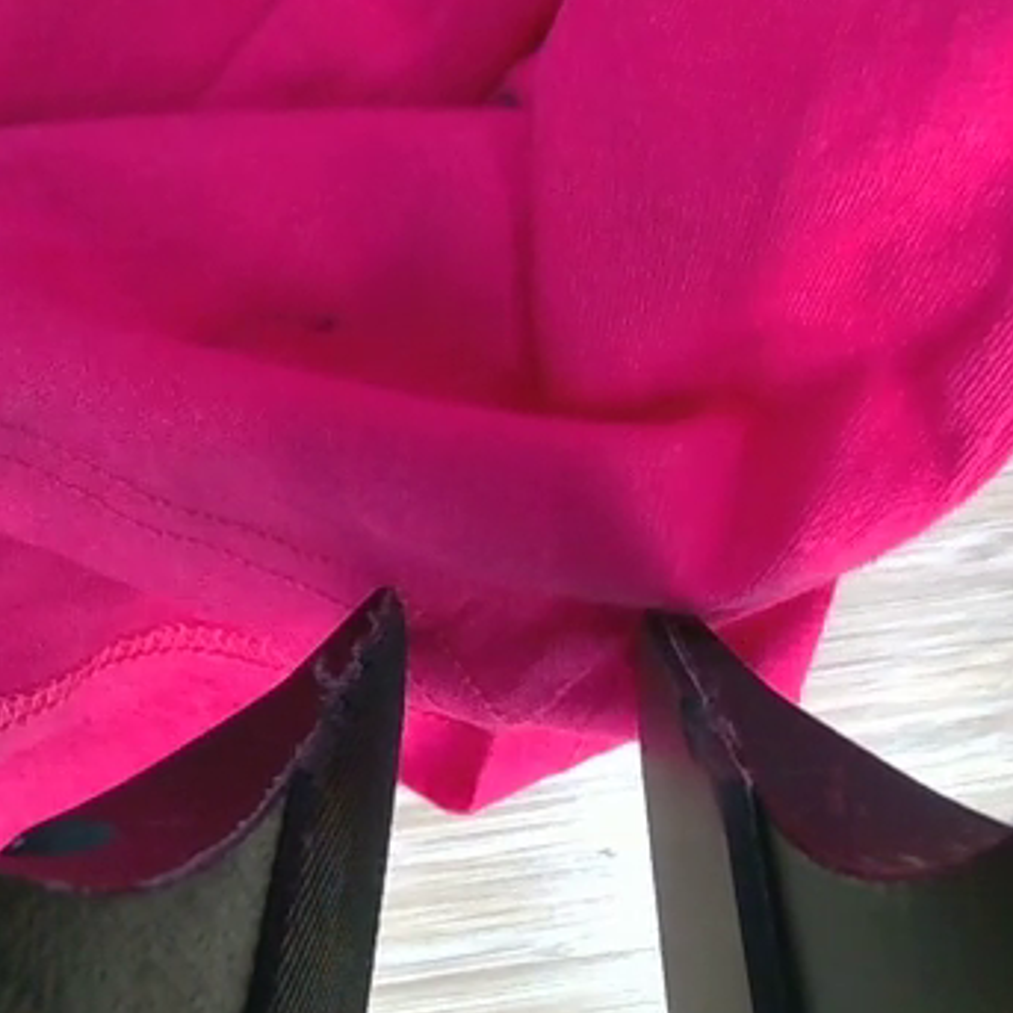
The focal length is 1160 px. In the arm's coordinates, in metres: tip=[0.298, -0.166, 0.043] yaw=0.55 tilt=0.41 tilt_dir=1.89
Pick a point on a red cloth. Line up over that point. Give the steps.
Red cloth: at (556, 205)
Going straight down, the gripper lands at: (529, 626)
Gap right in the image: about 0.003 m
Gap up in the image: about 0.055 m
Image right, in the arm's axes = (cos(yaw), sin(yaw)) = (cos(0.55), sin(0.55)) = (0.853, 0.523)
Image up, in the arm's axes = (-sin(yaw), cos(yaw)) = (-0.523, 0.853)
Move = gap right * image right + gap up * image up = 0.003 * (0.853, 0.523) + 0.055 * (-0.523, 0.853) = (-0.026, 0.048) m
Target = tip + move = (0.298, -0.166) + (-0.026, 0.048) = (0.272, -0.118) m
Distance to move = sqrt((-0.026)^2 + 0.048^2) = 0.055 m
Lined up before the move (within 0.02 m)? 0.055 >= 0.02, so no
